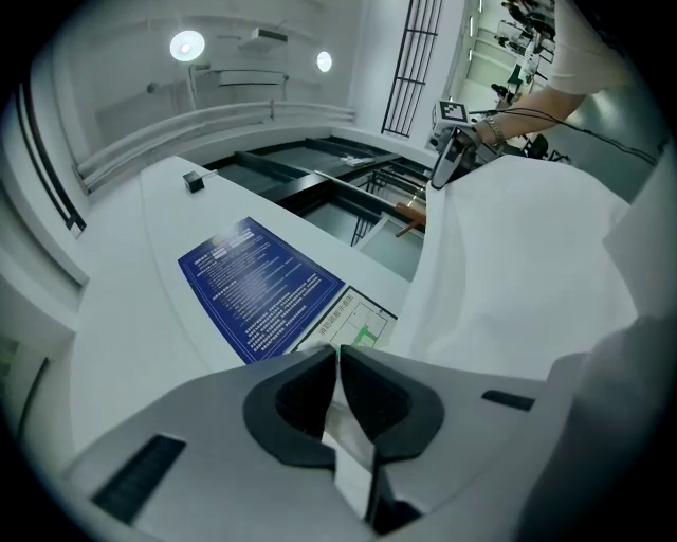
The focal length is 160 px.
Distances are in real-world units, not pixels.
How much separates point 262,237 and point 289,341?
0.350 m

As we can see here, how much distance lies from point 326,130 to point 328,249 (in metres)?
4.454

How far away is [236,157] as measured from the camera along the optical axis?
6.849 feet

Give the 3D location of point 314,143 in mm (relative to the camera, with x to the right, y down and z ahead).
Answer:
(-507, -2747, 3018)

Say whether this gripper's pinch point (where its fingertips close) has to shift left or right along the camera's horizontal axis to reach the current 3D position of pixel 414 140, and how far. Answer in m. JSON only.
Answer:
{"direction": "right", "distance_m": 2.147}

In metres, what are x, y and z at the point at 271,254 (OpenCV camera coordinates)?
(-0.200, -0.038, 0.463)

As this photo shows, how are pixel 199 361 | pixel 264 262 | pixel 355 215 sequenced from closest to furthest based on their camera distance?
1. pixel 199 361
2. pixel 264 262
3. pixel 355 215

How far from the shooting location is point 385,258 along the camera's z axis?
105.9 cm

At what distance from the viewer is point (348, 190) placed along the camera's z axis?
1.467 meters

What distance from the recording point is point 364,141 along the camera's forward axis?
3.295 m

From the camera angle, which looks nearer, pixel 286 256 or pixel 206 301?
pixel 206 301

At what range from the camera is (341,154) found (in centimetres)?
288.8

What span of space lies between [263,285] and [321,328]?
0.187 metres

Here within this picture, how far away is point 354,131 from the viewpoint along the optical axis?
128.59 inches

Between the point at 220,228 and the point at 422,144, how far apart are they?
17.205 ft

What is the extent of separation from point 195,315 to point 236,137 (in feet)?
9.964

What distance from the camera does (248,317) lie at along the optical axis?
340 millimetres

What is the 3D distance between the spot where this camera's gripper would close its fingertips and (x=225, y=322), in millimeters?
352

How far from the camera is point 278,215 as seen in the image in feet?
1.954

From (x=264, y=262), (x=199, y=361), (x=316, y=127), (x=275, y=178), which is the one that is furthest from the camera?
(x=316, y=127)

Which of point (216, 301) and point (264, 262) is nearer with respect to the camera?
point (216, 301)

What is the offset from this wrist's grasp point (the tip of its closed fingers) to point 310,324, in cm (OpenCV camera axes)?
(-7.0, 7.8, 24.3)

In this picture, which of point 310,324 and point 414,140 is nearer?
point 310,324

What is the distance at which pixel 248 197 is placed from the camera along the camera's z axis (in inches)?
26.17

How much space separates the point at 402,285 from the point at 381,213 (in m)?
1.117

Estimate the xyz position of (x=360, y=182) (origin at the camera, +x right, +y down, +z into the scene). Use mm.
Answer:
(266, -999, 1753)

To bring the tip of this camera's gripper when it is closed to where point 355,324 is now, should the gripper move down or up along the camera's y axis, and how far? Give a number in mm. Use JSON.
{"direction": "down", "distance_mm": 83}
